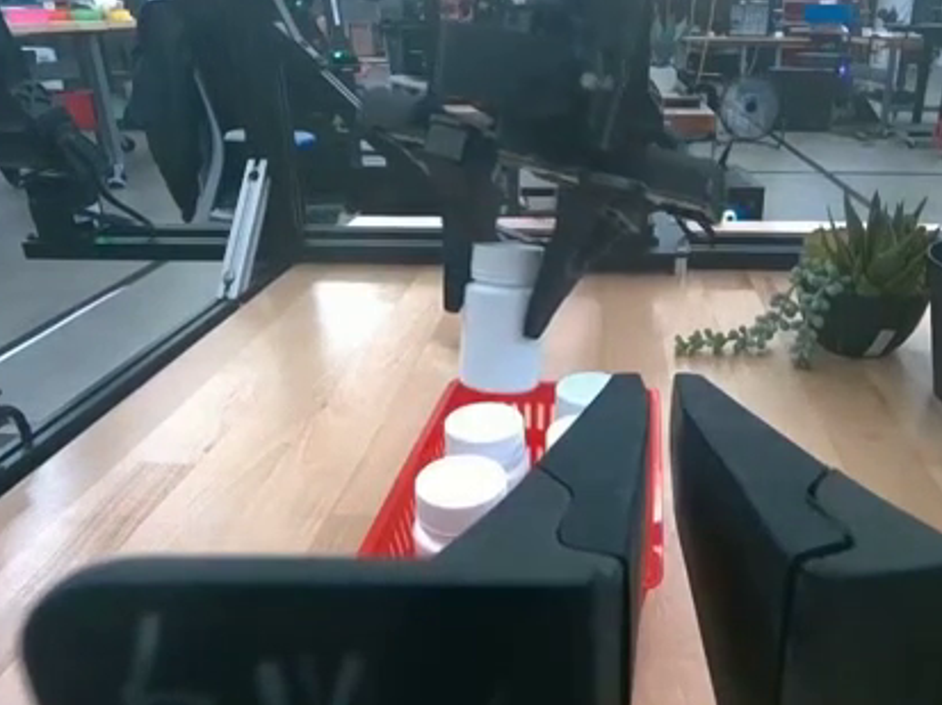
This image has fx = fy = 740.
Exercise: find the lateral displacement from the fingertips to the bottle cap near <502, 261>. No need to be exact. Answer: 5 cm left.
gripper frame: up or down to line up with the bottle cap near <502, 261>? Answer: Down.
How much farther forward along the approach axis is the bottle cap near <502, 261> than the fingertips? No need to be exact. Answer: 24 cm.
